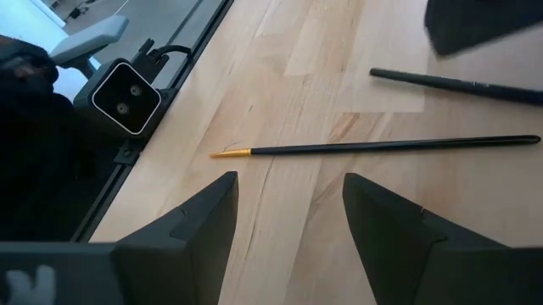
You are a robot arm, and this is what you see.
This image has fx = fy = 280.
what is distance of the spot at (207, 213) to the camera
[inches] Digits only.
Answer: 2.8
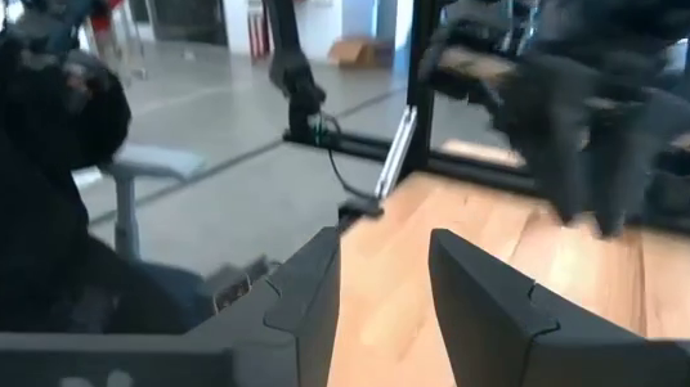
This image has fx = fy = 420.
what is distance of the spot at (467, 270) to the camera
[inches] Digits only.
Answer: 3.2
